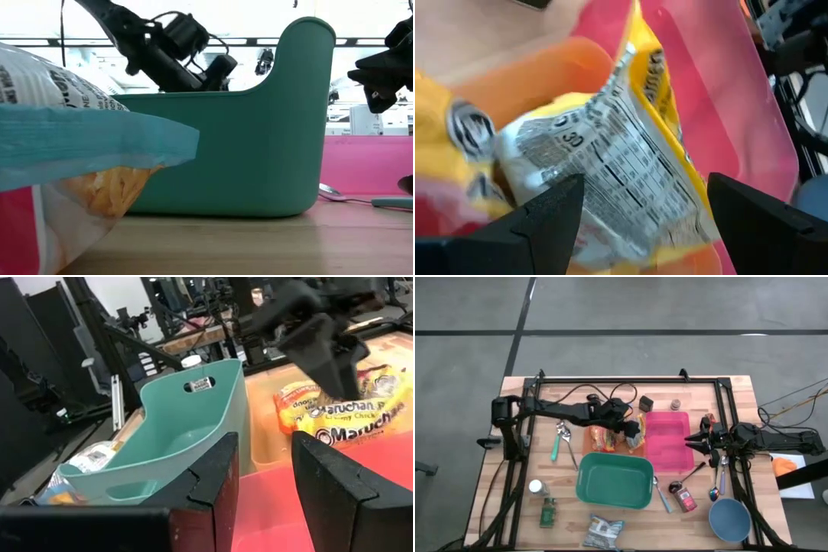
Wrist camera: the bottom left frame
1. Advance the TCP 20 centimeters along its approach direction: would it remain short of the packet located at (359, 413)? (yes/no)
no
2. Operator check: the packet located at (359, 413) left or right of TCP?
right
